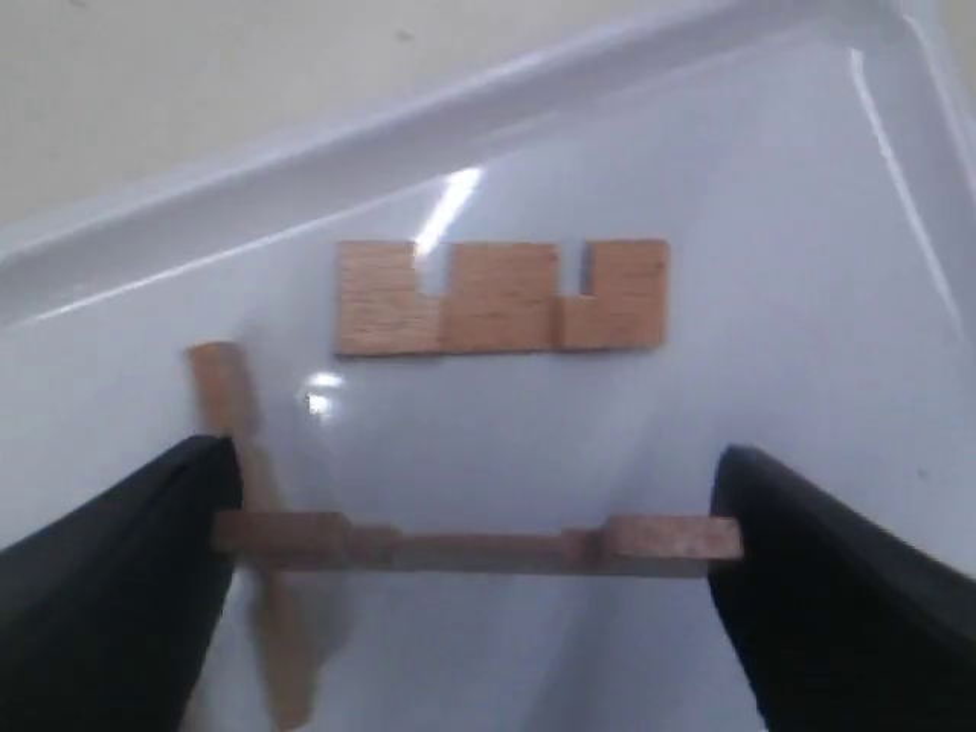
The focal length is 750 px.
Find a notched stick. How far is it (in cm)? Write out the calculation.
Position in the image: (504, 298)
Opposite edges: (339, 299), (666, 297)
Size in the image = sqrt((666 - 339)^2 + (299 - 297)^2) = 327 px
Actual size: about 7.5 cm
Depth = focal length * actual size / size in the image = 750 * 7.5 / 327 = 17.2 cm
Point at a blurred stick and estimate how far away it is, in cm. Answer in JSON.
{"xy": [226, 400], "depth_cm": 14.4}
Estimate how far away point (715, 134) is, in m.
0.18
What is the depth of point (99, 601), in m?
0.08
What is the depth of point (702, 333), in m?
0.18
